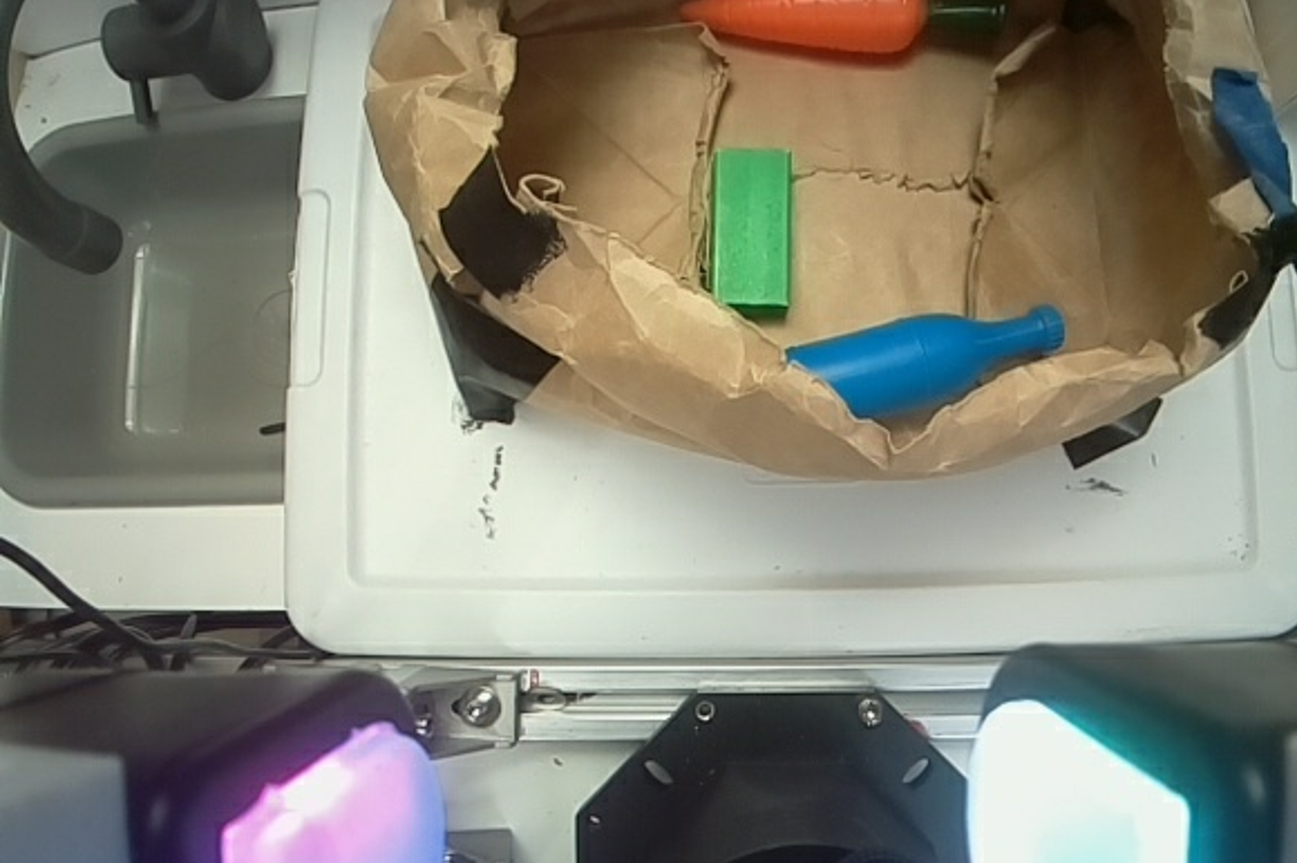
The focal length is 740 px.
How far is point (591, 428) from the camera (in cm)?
28.8
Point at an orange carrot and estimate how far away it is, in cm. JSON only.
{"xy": [853, 10], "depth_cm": 28.0}
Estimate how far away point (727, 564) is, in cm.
28.1
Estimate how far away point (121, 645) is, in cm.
29.4
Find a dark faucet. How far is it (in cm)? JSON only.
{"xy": [195, 30], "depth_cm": 28.9}
